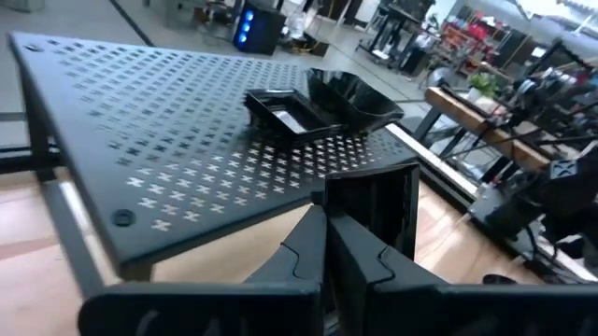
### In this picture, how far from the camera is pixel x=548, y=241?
Around 59.4 cm.

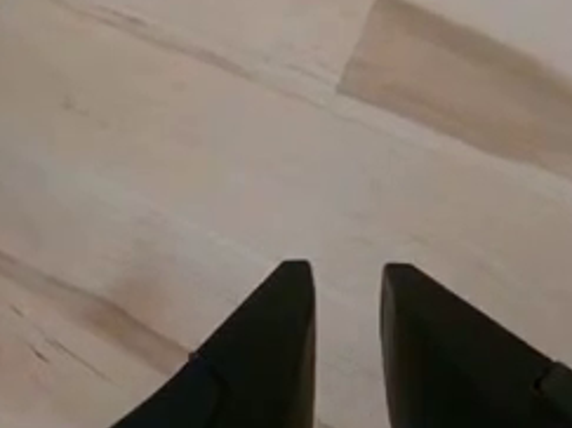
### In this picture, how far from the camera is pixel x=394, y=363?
Around 9.7 cm.

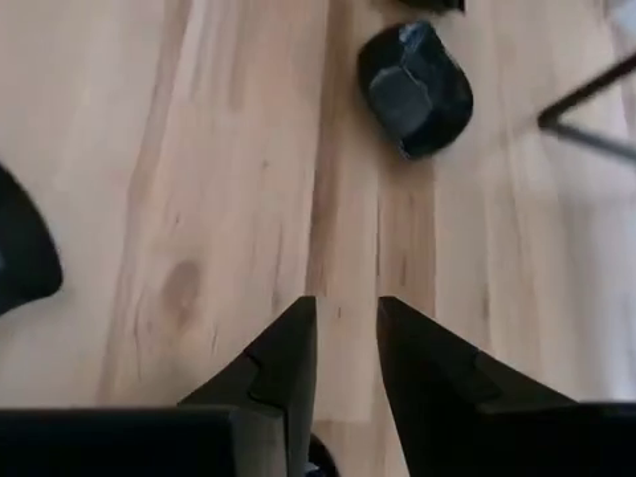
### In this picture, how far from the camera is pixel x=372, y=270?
Around 25.9 cm.

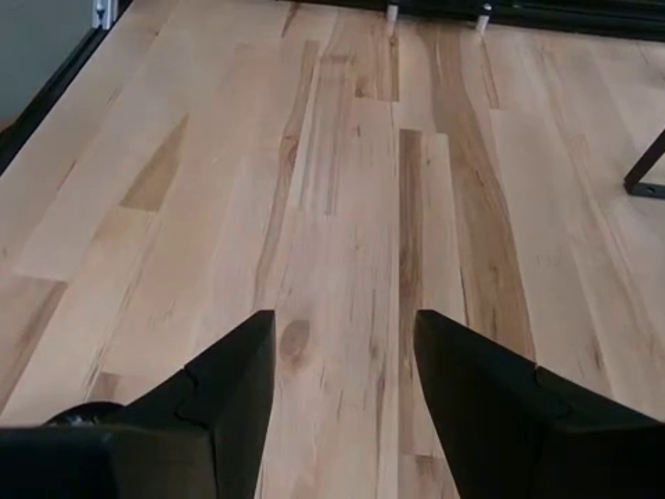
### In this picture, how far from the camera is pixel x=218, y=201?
Around 34.5 cm.

